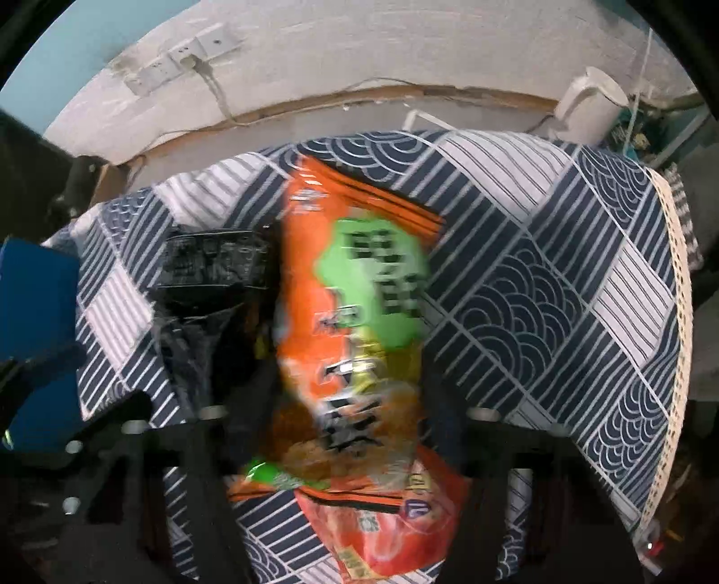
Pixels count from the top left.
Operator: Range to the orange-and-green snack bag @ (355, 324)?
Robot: Roughly 9.6 cm.
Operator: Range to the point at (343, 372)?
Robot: Roughly 9.1 cm.
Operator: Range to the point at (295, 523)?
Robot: Roughly 14.5 cm.
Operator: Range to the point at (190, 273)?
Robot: Roughly 14.1 cm.
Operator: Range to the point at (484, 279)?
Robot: Roughly 14.9 cm.
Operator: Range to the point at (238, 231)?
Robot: Roughly 14.0 cm.
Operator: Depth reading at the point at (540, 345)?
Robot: The point at (540, 345) sits about 13.9 cm away.
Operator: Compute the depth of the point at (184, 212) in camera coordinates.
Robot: 17.0 cm.
